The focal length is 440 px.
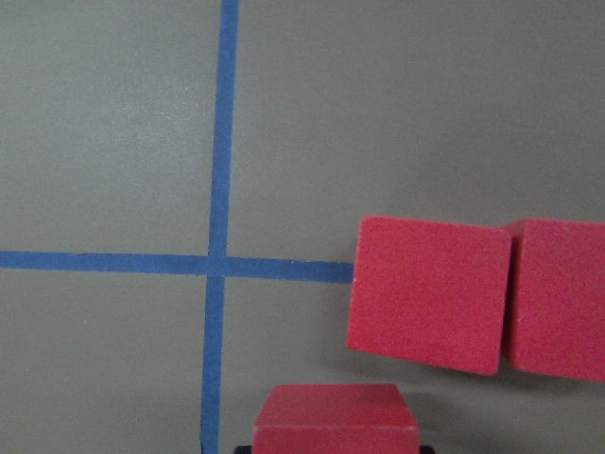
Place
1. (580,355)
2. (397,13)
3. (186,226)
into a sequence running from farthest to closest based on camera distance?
(186,226), (397,13), (580,355)

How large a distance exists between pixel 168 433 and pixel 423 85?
213mm

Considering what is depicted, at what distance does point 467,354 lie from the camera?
14.6 cm

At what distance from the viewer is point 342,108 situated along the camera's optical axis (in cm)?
21.2

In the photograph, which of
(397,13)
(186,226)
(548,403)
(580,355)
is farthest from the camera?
(186,226)

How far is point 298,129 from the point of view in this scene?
0.217 m

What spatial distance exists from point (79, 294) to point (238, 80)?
0.477 ft

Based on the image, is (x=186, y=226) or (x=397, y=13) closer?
(x=397, y=13)

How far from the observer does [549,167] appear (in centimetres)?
18.8

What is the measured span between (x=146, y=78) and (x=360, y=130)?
122 mm

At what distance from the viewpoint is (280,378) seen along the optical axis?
0.698 feet

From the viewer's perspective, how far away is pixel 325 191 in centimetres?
21.2

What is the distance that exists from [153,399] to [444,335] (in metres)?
0.158

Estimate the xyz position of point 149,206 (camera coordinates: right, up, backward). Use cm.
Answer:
(-8.2, 1.2, -23.5)

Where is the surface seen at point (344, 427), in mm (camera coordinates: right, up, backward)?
(13, -61, -136)

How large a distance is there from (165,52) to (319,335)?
0.170 m

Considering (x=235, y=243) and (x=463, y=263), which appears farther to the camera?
(x=235, y=243)

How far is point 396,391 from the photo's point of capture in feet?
0.549

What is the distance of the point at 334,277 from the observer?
20.9 cm

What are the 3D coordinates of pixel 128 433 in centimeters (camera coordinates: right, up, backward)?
(-9.2, -10.8, -23.1)

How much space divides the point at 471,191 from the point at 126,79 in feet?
0.626

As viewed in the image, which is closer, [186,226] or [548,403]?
[548,403]

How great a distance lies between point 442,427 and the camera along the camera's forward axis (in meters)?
0.194
